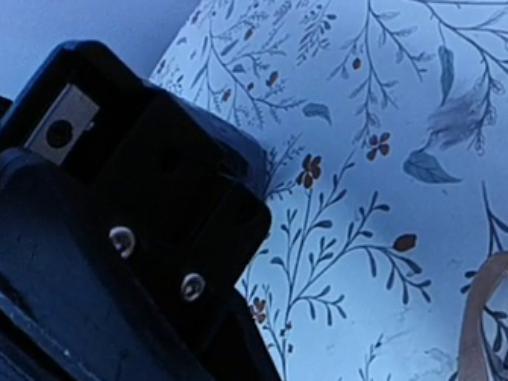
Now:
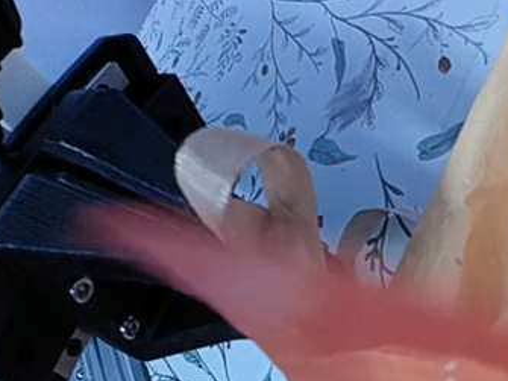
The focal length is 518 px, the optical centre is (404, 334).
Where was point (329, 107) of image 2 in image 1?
[432, 119]
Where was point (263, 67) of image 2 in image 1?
[354, 60]
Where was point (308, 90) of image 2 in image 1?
[408, 96]
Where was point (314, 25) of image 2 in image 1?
[418, 27]
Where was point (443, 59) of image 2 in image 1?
out of view
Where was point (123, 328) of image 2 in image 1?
moved
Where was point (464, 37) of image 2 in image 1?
out of view
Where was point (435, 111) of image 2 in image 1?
out of view
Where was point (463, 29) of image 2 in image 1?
out of view
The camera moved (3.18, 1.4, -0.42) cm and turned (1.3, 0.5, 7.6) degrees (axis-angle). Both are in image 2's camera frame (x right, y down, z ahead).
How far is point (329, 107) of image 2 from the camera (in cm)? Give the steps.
In image 1: (432, 119)
Lens distortion: too large to triangulate
Depth by eye: about 21.6 cm
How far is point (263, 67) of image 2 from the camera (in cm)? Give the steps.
In image 1: (354, 60)
Lens distortion: too large to triangulate
Depth by eye: about 25.7 cm
